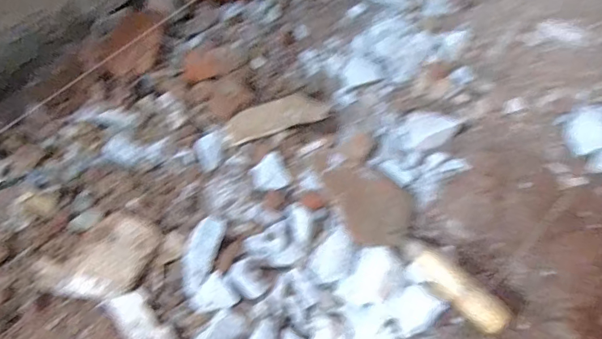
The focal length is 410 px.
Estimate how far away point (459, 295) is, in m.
0.46
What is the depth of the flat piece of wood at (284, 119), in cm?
59.8
